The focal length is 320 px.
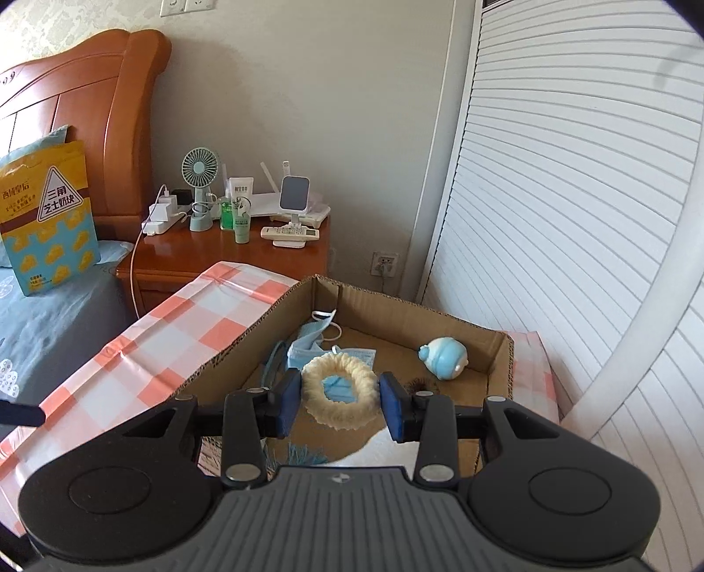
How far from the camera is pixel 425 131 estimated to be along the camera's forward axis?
0.846 m

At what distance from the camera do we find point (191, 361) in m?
0.360

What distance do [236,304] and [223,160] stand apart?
0.638 m

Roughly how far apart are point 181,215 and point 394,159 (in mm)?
634

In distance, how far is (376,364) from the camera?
37.4 centimetres

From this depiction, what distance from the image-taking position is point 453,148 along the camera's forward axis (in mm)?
837

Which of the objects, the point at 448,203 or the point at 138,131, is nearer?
the point at 138,131

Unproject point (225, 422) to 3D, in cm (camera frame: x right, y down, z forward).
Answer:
(-2.9, 3.0, 7.5)

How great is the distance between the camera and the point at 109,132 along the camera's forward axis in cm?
61.7

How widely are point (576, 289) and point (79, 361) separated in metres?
0.892

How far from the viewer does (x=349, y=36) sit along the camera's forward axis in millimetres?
685

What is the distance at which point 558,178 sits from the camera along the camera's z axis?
16.25 inches

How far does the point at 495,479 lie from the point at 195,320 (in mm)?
432

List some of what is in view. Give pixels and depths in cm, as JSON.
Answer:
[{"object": "open cardboard box", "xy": [501, 353], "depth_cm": 34.6}]

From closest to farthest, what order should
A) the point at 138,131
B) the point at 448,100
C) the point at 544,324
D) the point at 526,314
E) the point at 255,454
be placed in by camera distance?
the point at 255,454 → the point at 544,324 → the point at 526,314 → the point at 138,131 → the point at 448,100

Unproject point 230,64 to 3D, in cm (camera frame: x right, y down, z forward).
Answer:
(-31.5, -67.2, 71.1)

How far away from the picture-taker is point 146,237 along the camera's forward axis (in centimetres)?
73.1

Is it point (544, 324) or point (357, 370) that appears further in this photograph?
point (544, 324)
